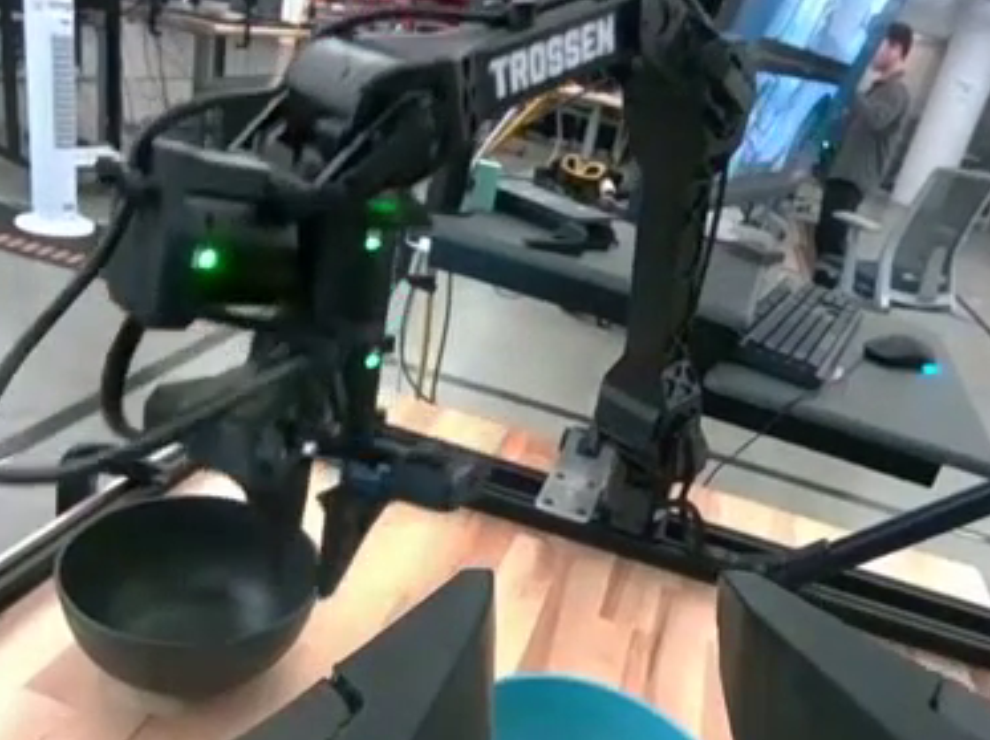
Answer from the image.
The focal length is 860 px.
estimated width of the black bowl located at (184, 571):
14.3 cm.
